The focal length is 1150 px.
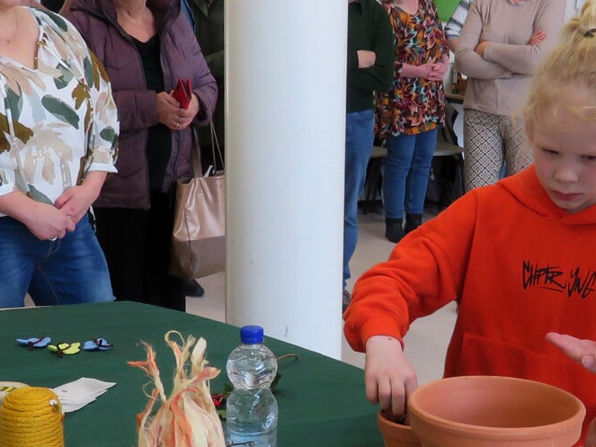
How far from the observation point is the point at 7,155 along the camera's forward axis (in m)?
2.58

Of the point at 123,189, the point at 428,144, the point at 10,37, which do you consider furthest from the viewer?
the point at 428,144

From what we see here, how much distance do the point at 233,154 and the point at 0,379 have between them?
123 cm

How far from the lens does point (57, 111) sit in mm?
2649

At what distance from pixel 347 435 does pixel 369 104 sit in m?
3.61

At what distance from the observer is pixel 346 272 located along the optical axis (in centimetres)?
497

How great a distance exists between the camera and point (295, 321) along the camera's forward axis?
290cm

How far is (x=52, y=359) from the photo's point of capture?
6.22 feet

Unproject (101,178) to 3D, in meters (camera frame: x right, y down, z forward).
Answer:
(-0.45, -0.10, 2.75)

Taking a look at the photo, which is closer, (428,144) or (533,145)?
(533,145)

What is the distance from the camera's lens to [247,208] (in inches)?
114

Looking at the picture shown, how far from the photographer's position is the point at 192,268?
11.9ft

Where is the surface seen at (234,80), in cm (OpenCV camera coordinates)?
(-15, -34, 285)

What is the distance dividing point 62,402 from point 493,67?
14.1ft

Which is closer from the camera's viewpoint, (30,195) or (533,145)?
(533,145)

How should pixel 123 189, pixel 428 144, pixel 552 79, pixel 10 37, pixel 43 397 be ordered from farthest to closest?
pixel 428 144
pixel 123 189
pixel 10 37
pixel 552 79
pixel 43 397

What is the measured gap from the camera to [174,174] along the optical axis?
3.77 metres

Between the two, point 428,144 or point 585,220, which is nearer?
point 585,220

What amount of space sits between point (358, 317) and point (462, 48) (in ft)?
14.1

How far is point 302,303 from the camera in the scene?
291cm

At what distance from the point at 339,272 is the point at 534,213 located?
1238 mm

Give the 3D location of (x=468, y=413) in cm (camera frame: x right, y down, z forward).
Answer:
(18, 20, 119)

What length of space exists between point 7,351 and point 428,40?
12.9ft
